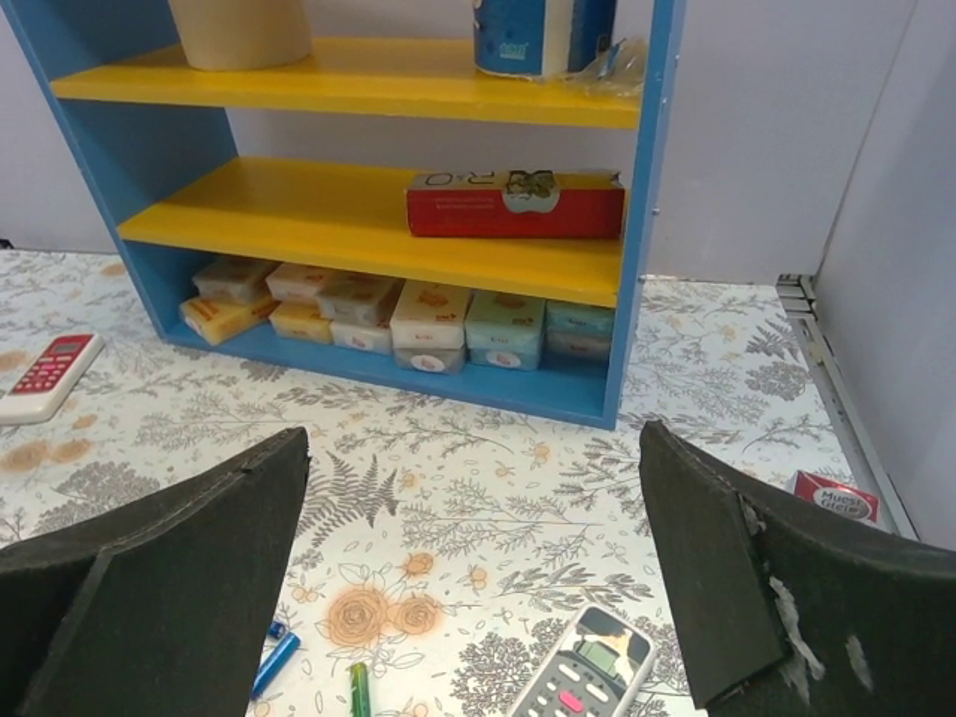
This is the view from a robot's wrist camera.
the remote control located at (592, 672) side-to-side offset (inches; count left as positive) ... -2.8
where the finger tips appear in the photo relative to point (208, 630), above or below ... above
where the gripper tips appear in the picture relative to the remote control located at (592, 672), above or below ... above
